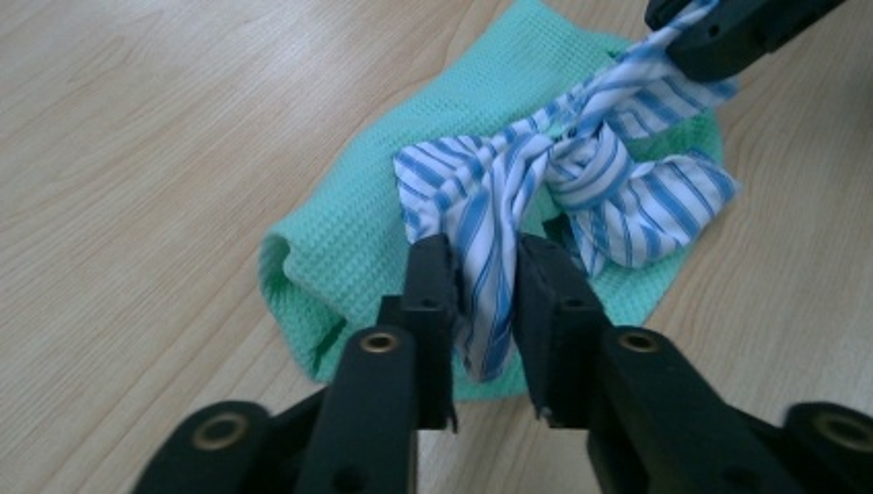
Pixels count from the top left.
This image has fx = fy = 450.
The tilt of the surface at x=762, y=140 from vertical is 90°.
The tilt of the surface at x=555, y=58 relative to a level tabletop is 7°.
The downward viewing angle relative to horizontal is 64°.
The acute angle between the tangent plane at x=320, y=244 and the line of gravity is 57°.
